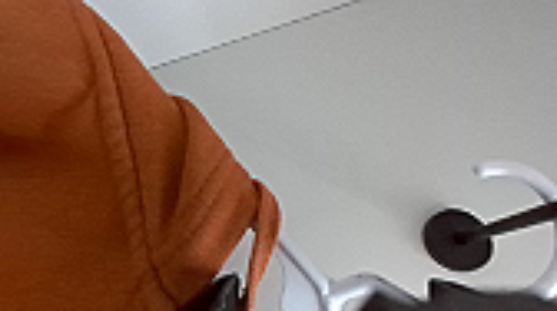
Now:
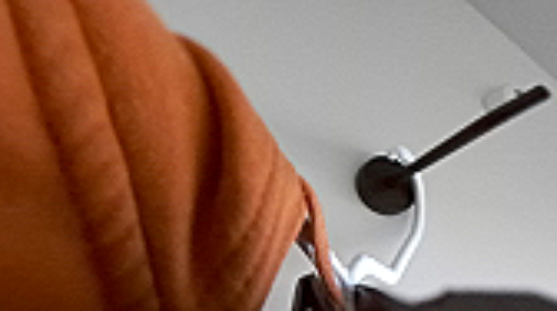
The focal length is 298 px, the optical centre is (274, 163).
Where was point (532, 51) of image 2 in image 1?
out of view
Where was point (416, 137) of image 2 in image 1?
[515, 186]
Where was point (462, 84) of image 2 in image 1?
out of view
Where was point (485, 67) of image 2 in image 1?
out of view
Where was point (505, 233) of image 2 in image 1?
out of view
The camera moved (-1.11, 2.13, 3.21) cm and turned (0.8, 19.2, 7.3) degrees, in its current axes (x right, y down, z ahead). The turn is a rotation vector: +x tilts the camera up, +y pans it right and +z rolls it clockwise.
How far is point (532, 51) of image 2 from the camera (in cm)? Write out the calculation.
Match in image 1: out of view, so can't triangulate
Estimated depth ≈ 27.6 cm
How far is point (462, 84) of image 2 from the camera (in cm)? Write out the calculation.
Match in image 1: out of view, so can't triangulate
Estimated depth ≈ 24.3 cm
